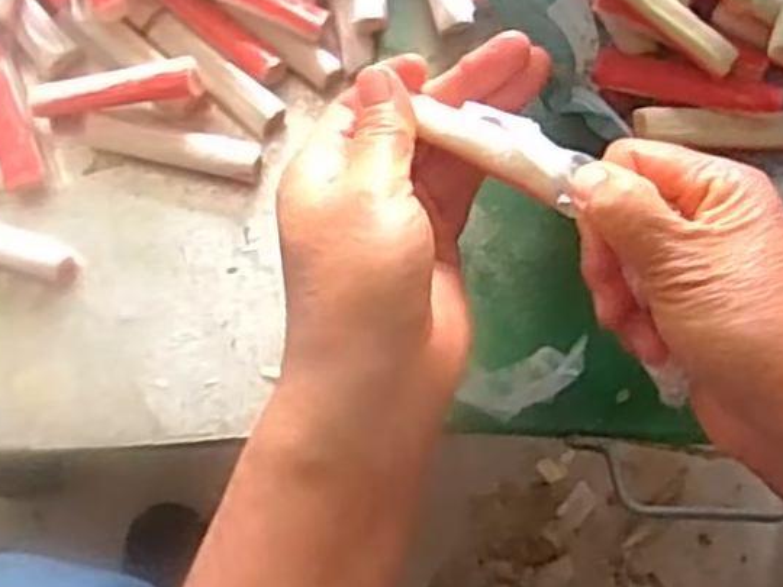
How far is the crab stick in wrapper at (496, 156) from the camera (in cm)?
37.8
